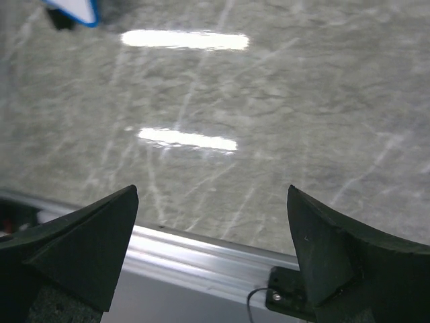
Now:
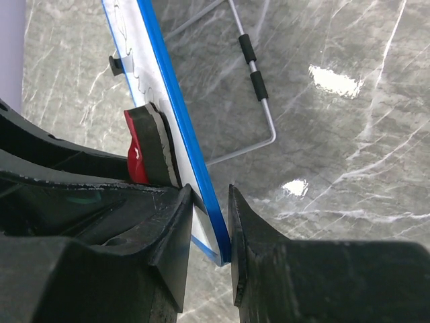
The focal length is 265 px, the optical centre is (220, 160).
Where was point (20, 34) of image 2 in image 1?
out of view
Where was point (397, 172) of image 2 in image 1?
out of view
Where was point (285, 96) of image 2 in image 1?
out of view
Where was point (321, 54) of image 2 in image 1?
out of view
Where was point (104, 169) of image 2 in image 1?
out of view
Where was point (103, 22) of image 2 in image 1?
out of view
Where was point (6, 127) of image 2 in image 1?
out of view
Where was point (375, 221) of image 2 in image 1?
out of view
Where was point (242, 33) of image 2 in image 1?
out of view
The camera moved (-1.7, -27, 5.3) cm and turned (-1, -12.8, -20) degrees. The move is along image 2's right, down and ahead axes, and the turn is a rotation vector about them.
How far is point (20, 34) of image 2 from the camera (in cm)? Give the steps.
Same point in image 1: out of view, so can't triangulate
Estimated depth ≈ 50.3 cm
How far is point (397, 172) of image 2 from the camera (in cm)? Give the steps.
Same point in image 1: out of view, so can't triangulate
Estimated depth ≈ 20.4 cm
